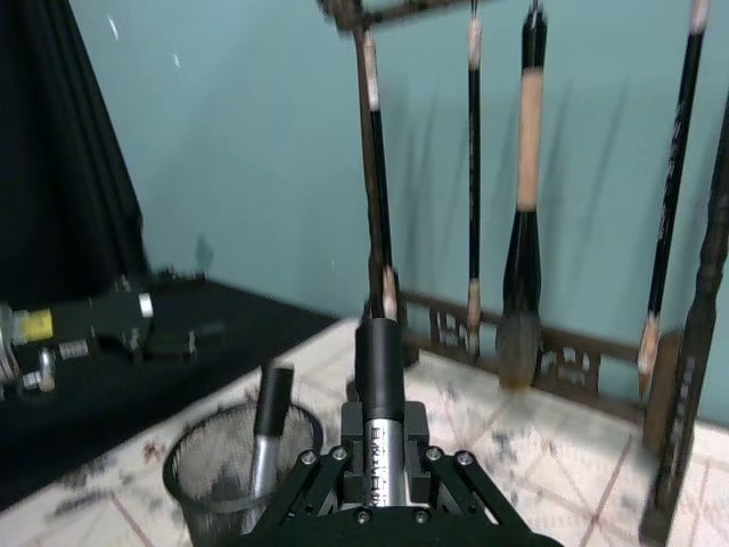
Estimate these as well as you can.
**The point at x=436, y=488 is how far from the point at x=636, y=54? Report lengths in cm. Answer in JSON.**
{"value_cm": 34.6}

**Estimate the camera's range to the point at x=142, y=452. Report lengths in cm. Answer in JSON.**
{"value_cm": 37.2}

**The point at x=636, y=54 is it farther from camera than the point at x=436, y=488? Answer in JSON.**
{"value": true}

**depth of the point at x=83, y=56
Report lengths in cm. Answer in JSON.**
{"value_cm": 84.4}

**how far away is the point at x=155, y=84 from the camera in this shot
Report lengths in cm. Answer in JSON.**
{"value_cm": 77.1}

